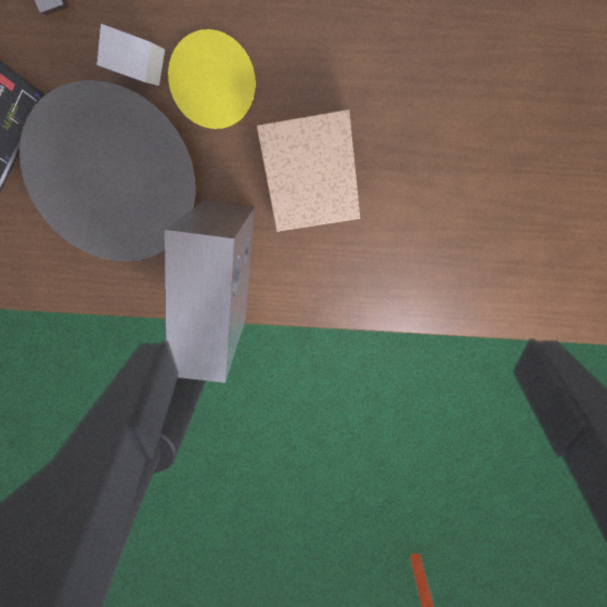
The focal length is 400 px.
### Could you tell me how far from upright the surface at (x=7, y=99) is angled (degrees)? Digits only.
90

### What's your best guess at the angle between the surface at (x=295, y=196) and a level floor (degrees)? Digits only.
0

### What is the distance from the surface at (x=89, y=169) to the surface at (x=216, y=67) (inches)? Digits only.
7.1

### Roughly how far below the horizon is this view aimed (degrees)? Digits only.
66

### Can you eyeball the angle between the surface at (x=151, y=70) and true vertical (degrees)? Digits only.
1

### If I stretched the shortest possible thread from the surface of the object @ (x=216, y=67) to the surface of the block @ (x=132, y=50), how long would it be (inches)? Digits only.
0.3

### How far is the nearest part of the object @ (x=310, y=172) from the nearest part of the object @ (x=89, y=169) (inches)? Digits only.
3.0

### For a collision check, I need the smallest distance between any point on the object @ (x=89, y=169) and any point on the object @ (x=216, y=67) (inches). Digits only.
0.8

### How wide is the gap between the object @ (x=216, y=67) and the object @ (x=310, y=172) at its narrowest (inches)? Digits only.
0.7

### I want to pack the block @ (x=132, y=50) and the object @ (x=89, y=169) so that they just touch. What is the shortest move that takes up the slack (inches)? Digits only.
0.4

